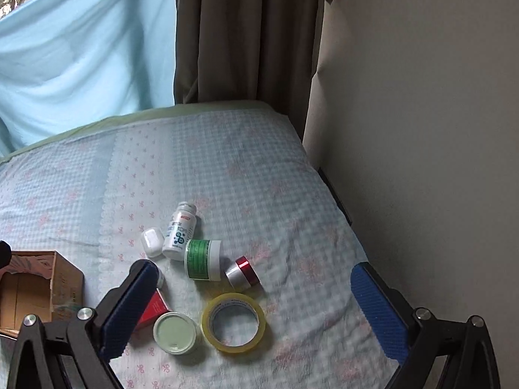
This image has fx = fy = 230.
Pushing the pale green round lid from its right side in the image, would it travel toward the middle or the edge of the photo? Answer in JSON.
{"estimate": "the edge"}
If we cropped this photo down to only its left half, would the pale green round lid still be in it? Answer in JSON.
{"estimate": "yes"}
